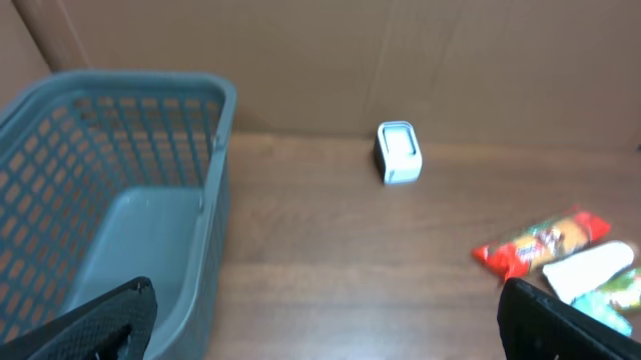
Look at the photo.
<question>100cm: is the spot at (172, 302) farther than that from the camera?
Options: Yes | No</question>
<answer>No</answer>
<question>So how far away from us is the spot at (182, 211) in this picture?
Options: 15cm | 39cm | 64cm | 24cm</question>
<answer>64cm</answer>
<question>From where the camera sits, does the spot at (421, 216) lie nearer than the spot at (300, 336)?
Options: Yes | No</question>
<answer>No</answer>
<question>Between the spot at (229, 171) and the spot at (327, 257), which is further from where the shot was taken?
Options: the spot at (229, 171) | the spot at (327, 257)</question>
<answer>the spot at (229, 171)</answer>
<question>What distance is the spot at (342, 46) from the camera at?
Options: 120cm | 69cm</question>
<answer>69cm</answer>
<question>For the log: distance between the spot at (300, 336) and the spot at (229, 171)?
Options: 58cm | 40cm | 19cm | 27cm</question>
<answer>40cm</answer>
